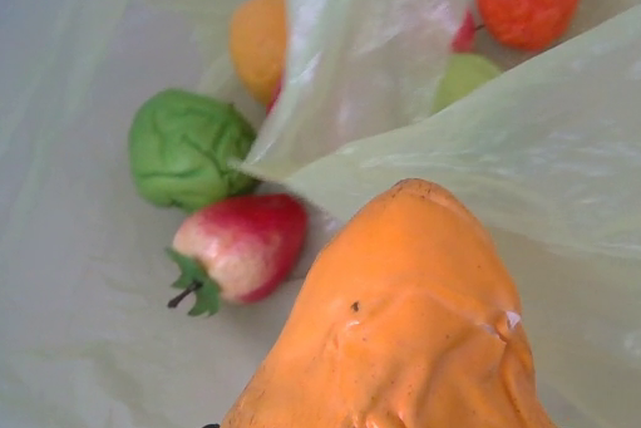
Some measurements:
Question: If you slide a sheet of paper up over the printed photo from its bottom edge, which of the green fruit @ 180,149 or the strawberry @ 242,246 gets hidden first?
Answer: The strawberry

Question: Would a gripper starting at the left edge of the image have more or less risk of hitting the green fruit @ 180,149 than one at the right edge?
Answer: More

